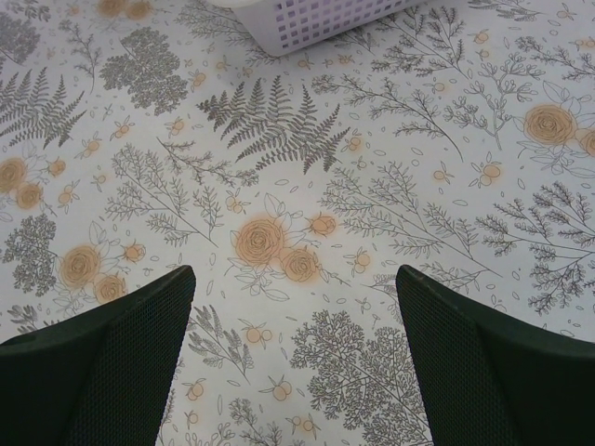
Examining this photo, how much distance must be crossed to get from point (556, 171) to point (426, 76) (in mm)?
139

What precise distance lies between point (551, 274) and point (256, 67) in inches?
12.77

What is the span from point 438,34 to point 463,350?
354 mm

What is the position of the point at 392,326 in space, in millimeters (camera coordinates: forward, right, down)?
(276, 72, 75)

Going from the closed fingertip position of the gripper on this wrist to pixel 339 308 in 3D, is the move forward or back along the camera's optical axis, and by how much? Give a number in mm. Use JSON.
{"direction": "forward", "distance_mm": 137}

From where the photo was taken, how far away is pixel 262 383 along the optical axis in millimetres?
278

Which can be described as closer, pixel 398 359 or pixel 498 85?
pixel 398 359

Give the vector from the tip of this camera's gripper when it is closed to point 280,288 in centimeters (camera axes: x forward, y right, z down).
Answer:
(15.0, -1.3, 3.1)

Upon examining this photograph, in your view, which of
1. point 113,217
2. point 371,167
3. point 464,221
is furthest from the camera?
point 113,217

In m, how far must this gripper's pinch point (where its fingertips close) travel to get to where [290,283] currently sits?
0.152

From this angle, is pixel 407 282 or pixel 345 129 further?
pixel 345 129

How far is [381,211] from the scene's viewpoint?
30.6cm

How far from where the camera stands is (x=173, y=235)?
0.330 meters

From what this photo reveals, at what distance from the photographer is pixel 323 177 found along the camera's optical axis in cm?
32.4

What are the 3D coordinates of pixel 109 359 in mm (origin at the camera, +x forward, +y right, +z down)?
(84, -44, 30)

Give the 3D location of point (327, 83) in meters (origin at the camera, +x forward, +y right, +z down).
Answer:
(0.355, 0.029, -0.140)

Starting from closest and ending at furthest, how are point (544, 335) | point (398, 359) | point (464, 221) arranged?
point (544, 335)
point (398, 359)
point (464, 221)

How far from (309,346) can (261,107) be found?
22.7cm

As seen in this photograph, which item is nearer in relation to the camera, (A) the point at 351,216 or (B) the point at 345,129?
(A) the point at 351,216

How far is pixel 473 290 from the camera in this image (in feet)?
0.902

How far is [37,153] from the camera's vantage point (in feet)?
1.266

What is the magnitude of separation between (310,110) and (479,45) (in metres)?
0.170

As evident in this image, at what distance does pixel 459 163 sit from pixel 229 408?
27.2 cm

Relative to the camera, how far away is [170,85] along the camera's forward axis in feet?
1.265

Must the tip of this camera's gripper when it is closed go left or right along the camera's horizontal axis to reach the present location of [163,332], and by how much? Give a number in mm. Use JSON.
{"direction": "left", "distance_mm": 42}

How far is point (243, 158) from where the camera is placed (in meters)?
0.343

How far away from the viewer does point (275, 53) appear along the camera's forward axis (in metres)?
0.360
